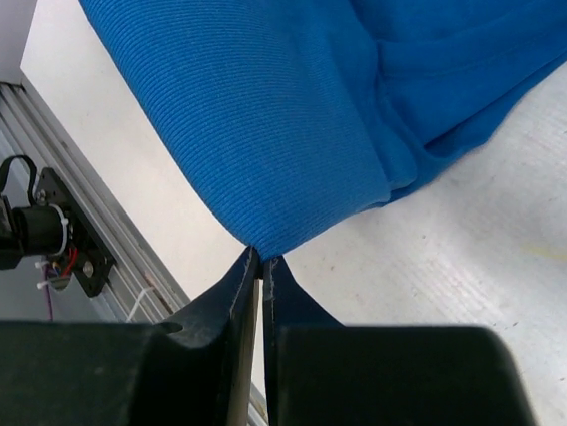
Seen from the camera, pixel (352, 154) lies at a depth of 18.3 cm.
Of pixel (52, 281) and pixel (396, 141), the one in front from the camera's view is pixel (396, 141).
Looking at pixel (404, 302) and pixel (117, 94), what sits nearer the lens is pixel (404, 302).
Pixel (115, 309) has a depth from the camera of 46.8 cm.
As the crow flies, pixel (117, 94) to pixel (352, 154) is 36.2 cm.
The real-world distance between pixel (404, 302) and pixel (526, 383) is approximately 8.0 cm.
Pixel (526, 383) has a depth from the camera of 22.3 cm.
